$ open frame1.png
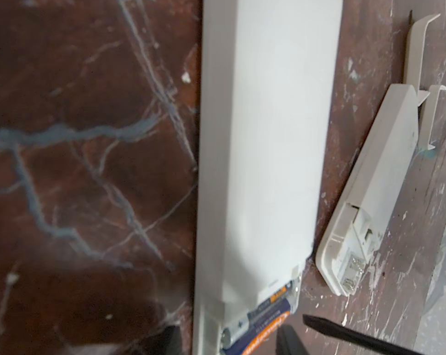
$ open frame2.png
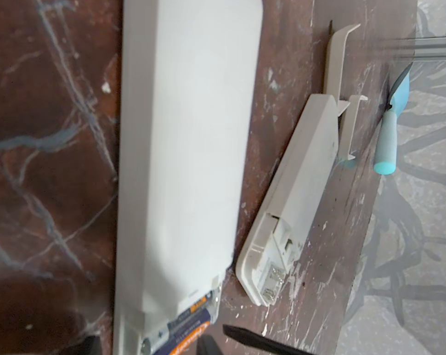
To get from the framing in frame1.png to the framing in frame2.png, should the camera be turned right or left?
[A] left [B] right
B
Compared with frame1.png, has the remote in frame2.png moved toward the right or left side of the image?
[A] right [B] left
B
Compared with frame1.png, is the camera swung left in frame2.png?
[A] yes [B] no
B
